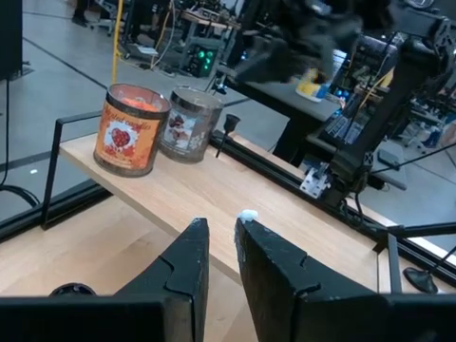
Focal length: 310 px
(1) Need depth of the red-orange label at column 126, row 132 from the camera.
(A) 34 cm
(B) 21 cm
Solution: (A) 34 cm
(2) How far should the jaws open to grab the red-orange label at column 126, row 132?
(A) 6 cm
(B) 3 cm
Solution: (A) 6 cm
